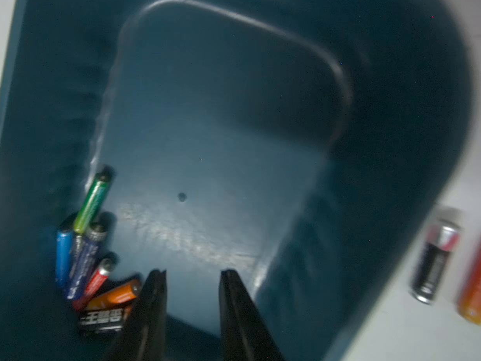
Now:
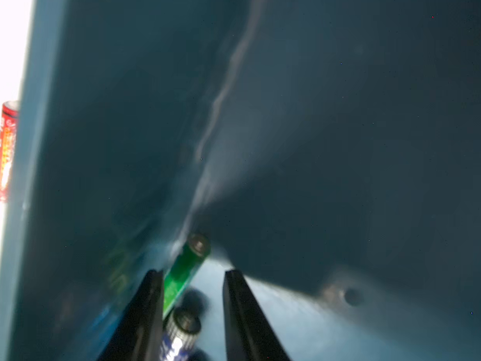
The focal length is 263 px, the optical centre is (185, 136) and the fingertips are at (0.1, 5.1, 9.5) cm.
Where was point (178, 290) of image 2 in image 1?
[93, 208]
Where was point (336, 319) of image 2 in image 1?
[176, 211]
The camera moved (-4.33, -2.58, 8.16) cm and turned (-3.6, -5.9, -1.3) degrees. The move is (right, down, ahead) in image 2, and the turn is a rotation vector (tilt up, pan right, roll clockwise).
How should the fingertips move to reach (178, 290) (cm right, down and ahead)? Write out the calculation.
Same point in image 1: (93, 208)
Lens distortion: small
Corrected for the turn = (93, 208) rotated by (3.6, 5.9, 1.3) degrees = (122, 187)
Disparity in y = 187 - 290 = -103 px
Pixels from centre = 187 - 136 = 51 px
Depth = (focal length * move down - pixels from centre * move ahead) / disparity = (263 * (-2.58) - 51 * 8.16) / (-103) = (-678.54 - 416.16) / (-103) = -1094.7 / (-103) = 10.6 cm
Right of the camera ≈ -0.3 cm
Down from the camera ≈ 5.7 cm
From the fingertips = (right, down, depth) - fingertips = (-0.3, 5.7, 10.6) - (0.1, 5.1, 9.5) = (-0.4, 0.6, 1.1) cm
Would closing now pinch that exact spot? maybe
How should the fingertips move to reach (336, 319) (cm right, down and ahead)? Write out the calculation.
Same point in image 1: (176, 211)
Lens distortion: small
Corrected for the turn = (176, 211) rotated by (3.6, 5.9, 1.3) degrees = (202, 194)
Disparity in x = 202 - 336 = -134 px
Pixels from centre = 202 - 185 = 17 px
Depth = (focal length * move right - pixels from centre * move ahead) / disparity = (263 * (-4.33) - 17 * 8.16) / (-134) = (-1138.79 - 138.72) / (-134) = -1277.51 / (-134) = 9.5 cm
Right of the camera ≈ 5.5 cm
Down from the camera ≈ 6.2 cm
From the fingertips = (right, down, depth) - fingertips = (5.5, 6.2, 9.5) - (0.1, 5.1, 9.5) = (5.4, 1.1, 0.0) cm
Would closing now pinch that exact spot? no
